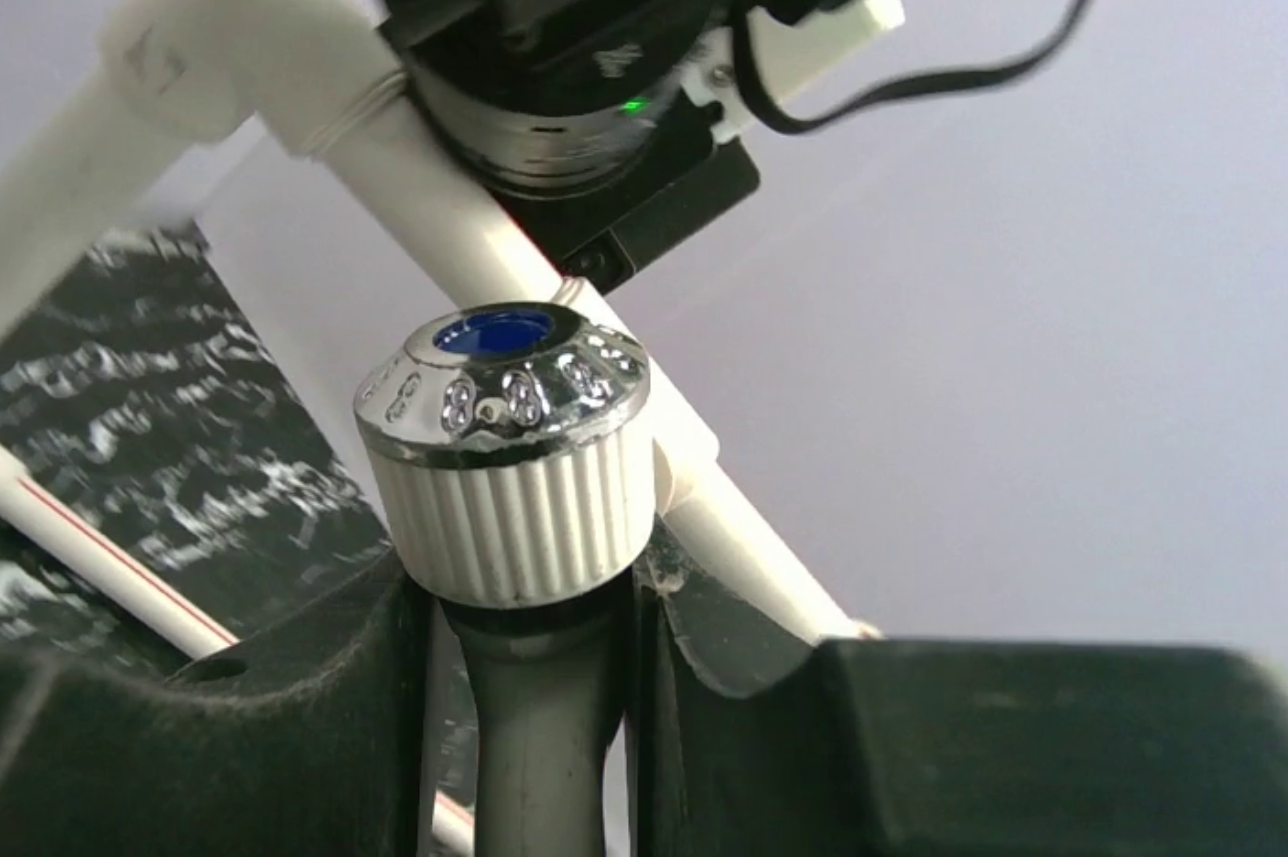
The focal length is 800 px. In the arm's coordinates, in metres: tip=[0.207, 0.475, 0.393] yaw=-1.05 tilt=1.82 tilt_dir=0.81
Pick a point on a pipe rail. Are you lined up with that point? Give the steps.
Pipe rail: pixel (403, 151)
Spot straight below the gripper: below the picture
Gap right in the picture ≈ -0.062 m
Gap up in the picture ≈ 0.063 m
Picture right, in the arm's axes = (cos(yaw), sin(yaw)) = (cos(-1.05), sin(-1.05)) = (0.498, -0.867)
Picture up, in the arm's axes = (-sin(yaw), cos(yaw)) = (0.867, 0.498)
Move = gap right × picture right + gap up × picture up = -0.062 × (0.498, -0.867) + 0.063 × (0.867, 0.498) = (0.024, 0.085) m
Target = tip + move = (0.207, 0.475) + (0.024, 0.085) = (0.231, 0.560) m
Distance to move = √(0.024² + 0.085²) = 0.088 m
Lined up (within 0.02 m)? 0.088 ≥ 0.02, so no
